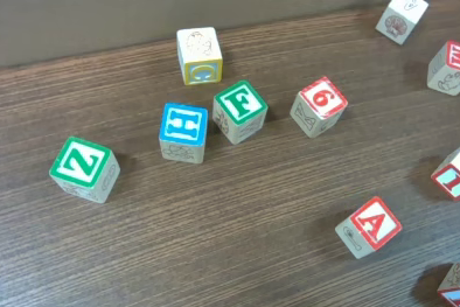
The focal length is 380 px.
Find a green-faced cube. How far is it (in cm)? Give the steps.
Pixel: (239, 106)
Edges: (218, 127), (260, 96)
Apparent span = √((260 − 218)² + (127 − 96)²) = 52 px
Actual span ≈ 3.9 cm
Depth = focal length × actual span / apparent span = 380 × 3.9 / 52 = 28.5 cm
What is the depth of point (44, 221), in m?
0.259
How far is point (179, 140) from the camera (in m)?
0.260
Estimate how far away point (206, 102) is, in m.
0.309
